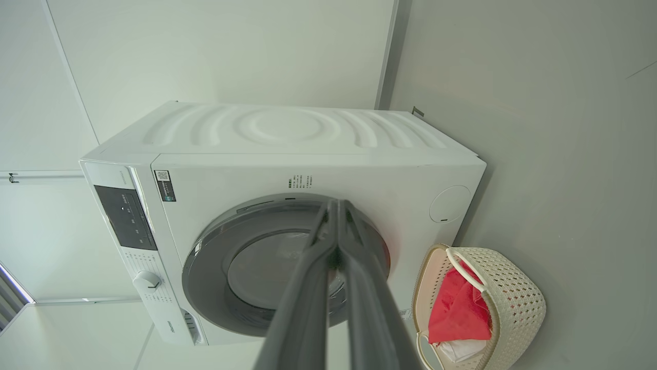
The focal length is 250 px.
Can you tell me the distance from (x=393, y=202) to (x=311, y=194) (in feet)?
0.591

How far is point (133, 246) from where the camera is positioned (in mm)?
557

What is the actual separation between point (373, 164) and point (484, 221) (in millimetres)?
323

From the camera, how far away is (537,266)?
1.545 ft

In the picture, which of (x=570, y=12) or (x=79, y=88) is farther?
(x=79, y=88)

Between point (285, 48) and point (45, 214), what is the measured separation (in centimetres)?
132.5

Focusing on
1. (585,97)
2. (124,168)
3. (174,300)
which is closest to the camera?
(585,97)

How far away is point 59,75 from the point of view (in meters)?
0.860

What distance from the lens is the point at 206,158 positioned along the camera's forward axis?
0.493 m

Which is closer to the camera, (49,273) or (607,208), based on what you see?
(607,208)

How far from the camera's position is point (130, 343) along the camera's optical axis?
46.78 inches

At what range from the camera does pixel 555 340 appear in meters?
0.425

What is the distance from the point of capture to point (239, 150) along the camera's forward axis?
52.4cm

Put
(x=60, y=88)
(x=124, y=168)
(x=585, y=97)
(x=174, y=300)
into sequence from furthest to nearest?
(x=60, y=88) > (x=174, y=300) > (x=124, y=168) > (x=585, y=97)

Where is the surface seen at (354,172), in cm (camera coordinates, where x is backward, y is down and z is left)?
(-50.2, -6.3, -5.4)

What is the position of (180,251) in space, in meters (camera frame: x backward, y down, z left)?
(-0.554, 0.106, 0.327)

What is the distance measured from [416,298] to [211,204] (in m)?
0.529

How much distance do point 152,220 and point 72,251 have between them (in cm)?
117.7

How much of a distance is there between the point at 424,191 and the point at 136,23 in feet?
3.563

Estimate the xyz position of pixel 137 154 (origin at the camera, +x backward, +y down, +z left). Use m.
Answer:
(-0.490, -0.098, 0.376)

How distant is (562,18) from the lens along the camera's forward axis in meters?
0.368

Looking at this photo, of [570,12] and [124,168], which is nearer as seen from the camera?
[570,12]

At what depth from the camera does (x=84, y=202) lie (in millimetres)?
1092
